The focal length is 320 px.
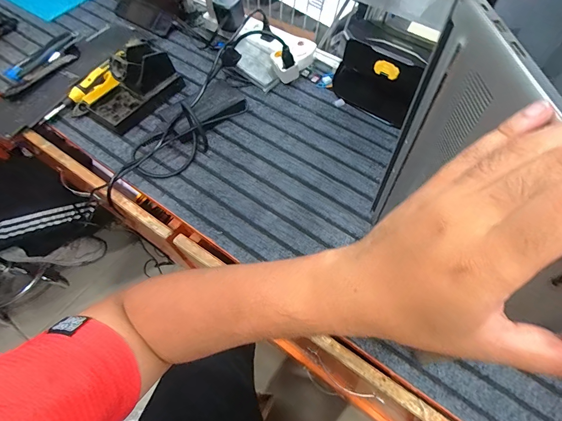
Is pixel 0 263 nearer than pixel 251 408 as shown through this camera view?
No

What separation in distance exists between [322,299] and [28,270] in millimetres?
1421

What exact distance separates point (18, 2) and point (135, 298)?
1118 mm

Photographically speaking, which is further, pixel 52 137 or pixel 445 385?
pixel 52 137

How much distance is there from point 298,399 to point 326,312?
988 mm

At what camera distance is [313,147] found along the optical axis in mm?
560

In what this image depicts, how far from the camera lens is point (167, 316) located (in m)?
0.268

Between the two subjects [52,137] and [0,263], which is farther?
[0,263]

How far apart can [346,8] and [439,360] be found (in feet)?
1.999

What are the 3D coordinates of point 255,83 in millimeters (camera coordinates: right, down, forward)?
(-48, -252, 635)

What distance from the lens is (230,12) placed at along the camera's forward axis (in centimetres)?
64.7

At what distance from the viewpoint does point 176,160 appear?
561 millimetres

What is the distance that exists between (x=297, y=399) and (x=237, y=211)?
80.2 cm

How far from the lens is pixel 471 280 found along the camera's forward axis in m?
0.128

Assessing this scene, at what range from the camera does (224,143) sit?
1.872 feet

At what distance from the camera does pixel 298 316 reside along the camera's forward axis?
0.201 metres

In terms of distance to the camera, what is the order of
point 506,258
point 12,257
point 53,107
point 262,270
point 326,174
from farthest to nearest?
point 12,257
point 53,107
point 326,174
point 262,270
point 506,258

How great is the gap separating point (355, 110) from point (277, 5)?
33.5 cm

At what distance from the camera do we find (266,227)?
0.488 meters

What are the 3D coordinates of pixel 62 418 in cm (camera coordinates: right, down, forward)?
(-13.9, 13.3, 21.4)

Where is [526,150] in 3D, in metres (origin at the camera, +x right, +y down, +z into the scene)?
(0.107, -0.026, 0.131)

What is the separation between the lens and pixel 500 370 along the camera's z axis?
370 millimetres

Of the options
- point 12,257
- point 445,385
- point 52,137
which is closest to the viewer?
point 445,385
